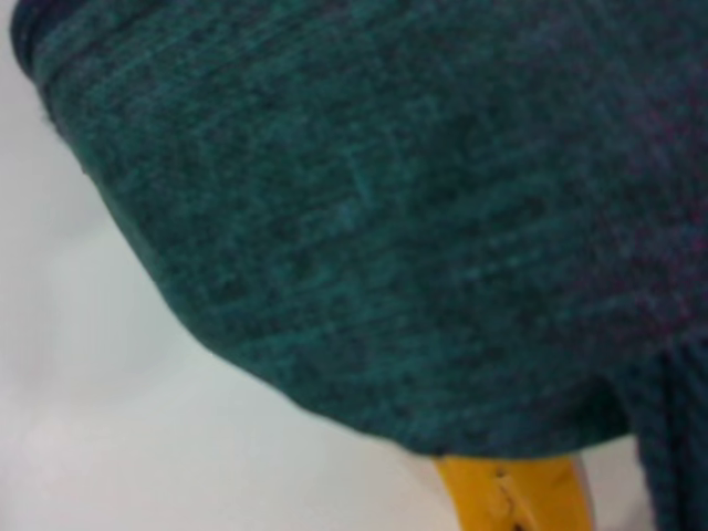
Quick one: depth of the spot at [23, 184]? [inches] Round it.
11 inches
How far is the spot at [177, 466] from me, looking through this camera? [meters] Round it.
0.25 meters
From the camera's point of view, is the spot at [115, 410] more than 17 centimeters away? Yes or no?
Yes
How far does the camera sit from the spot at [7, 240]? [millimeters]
271 millimeters
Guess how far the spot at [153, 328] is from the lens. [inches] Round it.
10 inches
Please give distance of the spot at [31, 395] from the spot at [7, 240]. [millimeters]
63 millimeters
